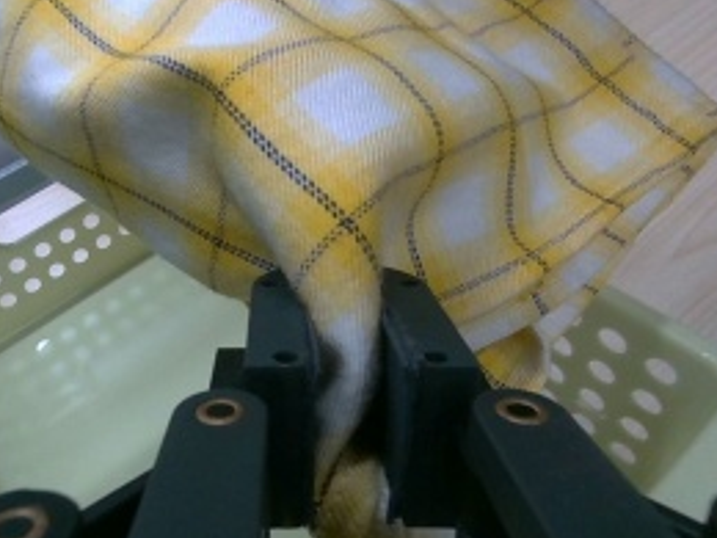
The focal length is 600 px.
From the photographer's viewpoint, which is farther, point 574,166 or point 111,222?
point 111,222

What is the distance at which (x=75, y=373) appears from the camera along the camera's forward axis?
28.9 centimetres

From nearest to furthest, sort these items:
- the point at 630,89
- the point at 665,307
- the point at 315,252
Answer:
the point at 315,252 < the point at 630,89 < the point at 665,307

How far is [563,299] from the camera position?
5.25 inches

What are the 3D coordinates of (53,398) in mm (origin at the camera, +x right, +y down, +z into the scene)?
(-151, 64, 279)

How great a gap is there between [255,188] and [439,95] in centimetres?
3.3

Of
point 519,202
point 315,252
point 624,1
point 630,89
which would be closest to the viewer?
point 315,252

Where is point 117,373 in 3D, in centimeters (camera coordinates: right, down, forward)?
(-12.0, 5.2, 28.6)

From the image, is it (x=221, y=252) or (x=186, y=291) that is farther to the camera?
(x=186, y=291)

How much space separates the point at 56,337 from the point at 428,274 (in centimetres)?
26.5

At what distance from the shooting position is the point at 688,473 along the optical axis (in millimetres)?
145

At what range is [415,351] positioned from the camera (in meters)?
0.078

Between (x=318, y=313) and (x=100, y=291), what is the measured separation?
277 mm

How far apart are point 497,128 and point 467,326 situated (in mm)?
38

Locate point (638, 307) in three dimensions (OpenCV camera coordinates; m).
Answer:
(0.077, 0.011, 0.178)

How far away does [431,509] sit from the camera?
81mm

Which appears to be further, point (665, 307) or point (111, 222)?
point (111, 222)

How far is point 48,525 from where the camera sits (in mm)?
51

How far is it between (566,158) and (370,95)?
2.46 inches

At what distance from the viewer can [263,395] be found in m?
0.073

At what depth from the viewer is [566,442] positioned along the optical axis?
66mm

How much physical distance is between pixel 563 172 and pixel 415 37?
50mm

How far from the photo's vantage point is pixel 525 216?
0.125 metres
